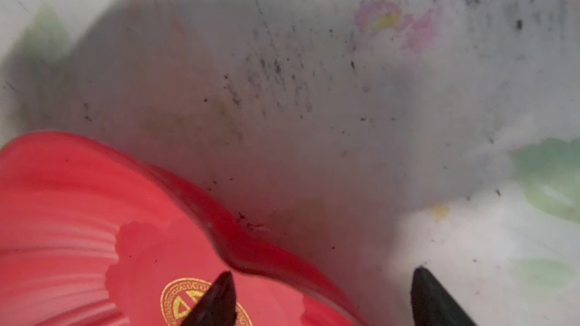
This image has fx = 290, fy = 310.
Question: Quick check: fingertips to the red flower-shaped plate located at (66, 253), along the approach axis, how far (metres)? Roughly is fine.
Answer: 0.04

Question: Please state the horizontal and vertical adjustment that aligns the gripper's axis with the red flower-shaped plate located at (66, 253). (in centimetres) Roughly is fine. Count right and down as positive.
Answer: [-12, 3]

